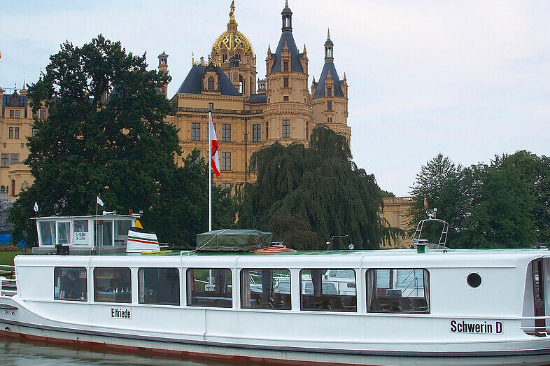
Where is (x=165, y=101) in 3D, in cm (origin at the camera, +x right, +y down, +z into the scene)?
(-586, -438, 3580)

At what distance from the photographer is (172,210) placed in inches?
1351

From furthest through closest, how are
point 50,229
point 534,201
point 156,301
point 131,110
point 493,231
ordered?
point 534,201, point 493,231, point 131,110, point 50,229, point 156,301

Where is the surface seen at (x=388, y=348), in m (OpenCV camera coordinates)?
(2.30, 3.35, 13.73)

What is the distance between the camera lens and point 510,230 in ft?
136

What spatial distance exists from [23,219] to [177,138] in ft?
29.6

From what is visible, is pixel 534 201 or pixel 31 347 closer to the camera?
pixel 31 347

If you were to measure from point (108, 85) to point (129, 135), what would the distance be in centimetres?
304

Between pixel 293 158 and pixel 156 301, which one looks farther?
pixel 293 158

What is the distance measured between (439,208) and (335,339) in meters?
30.3

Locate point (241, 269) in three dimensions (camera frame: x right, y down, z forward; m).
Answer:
(-0.78, 1.98, 15.51)

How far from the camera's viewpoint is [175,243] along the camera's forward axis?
117ft

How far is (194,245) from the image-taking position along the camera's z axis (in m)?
39.4

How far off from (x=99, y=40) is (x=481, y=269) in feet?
88.6

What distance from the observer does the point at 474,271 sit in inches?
527

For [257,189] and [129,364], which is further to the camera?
[257,189]

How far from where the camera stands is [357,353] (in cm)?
1398

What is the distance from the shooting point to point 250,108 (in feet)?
245

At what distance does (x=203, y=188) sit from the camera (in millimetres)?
37284

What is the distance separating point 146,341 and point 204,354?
1723 millimetres

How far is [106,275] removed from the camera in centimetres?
1727

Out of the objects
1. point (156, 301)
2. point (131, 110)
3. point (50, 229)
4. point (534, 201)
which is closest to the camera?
point (156, 301)

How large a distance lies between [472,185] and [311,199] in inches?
471
